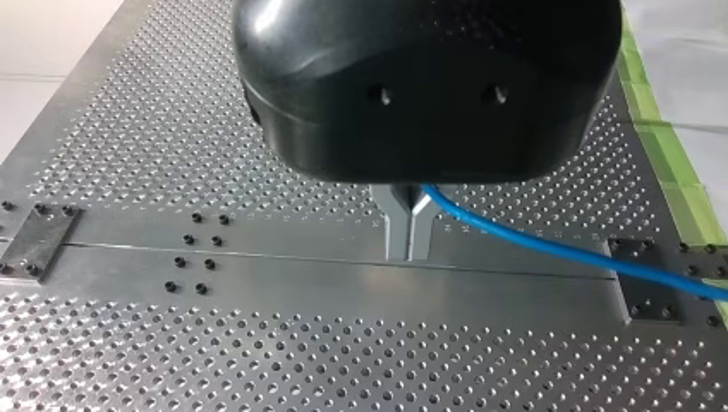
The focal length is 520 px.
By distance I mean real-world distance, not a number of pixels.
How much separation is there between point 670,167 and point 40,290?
71.8 centimetres

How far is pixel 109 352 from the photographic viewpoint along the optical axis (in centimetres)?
47.1

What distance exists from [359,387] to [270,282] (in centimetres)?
14.2

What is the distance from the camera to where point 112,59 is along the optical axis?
77.2 centimetres

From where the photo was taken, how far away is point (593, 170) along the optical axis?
25.11 inches

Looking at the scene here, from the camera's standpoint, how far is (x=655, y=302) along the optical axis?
0.51m

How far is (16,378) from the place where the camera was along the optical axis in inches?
17.84

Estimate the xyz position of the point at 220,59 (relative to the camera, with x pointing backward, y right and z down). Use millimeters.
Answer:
(-778, -222, -242)

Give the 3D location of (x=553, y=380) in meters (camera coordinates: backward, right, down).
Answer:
(-0.463, 0.162, 0.140)

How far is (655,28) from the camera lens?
34.06 inches

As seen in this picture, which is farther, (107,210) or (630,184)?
(630,184)

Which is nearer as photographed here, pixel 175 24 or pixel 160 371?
pixel 160 371

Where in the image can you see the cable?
[552, 246]

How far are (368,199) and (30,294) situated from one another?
355mm

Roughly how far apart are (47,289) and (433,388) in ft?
1.26

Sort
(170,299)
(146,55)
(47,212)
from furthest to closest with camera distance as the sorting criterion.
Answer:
(146,55), (47,212), (170,299)

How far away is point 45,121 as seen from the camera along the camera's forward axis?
2.223ft

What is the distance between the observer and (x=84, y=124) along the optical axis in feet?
2.21
